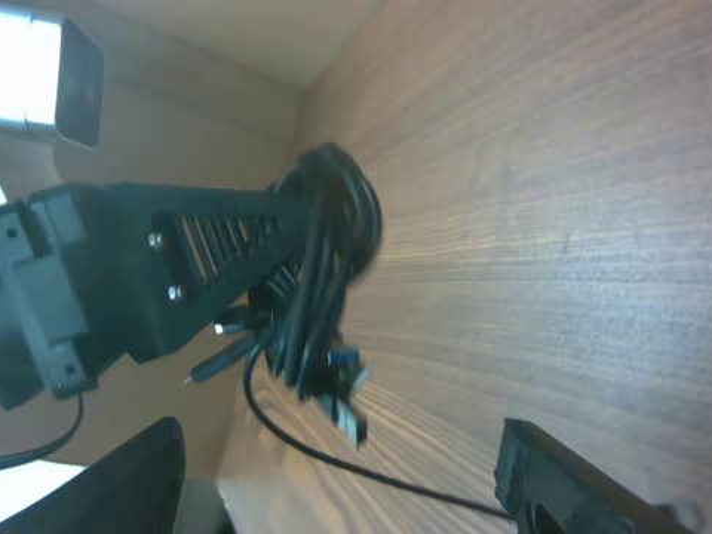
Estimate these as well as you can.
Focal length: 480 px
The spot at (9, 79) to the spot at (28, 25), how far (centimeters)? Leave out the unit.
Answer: 1.9
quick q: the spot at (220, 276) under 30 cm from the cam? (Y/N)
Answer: Y
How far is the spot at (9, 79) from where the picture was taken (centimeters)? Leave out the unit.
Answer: 15.3
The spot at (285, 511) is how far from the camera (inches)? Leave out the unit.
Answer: 22.5
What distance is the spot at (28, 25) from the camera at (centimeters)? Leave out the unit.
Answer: 15.4
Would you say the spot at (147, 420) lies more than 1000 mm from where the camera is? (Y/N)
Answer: N
